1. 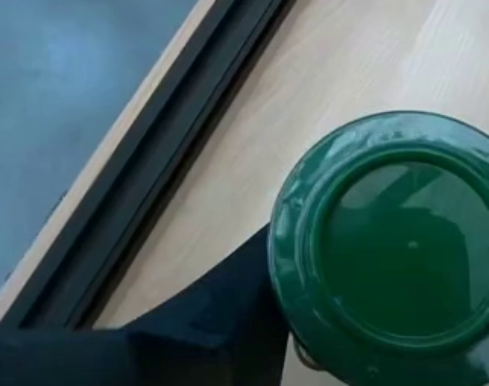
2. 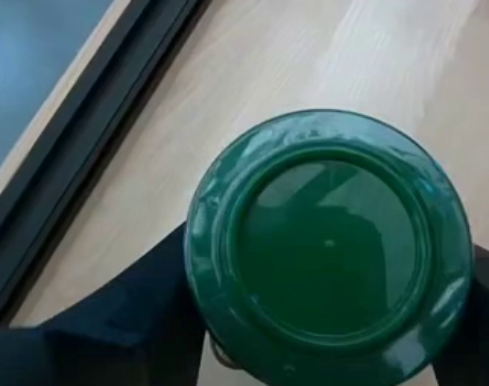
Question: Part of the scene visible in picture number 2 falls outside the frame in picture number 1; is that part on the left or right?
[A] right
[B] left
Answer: [A] right

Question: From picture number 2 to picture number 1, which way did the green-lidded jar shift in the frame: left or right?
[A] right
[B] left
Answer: [A] right

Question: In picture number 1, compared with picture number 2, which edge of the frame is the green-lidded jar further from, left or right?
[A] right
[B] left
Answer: [B] left

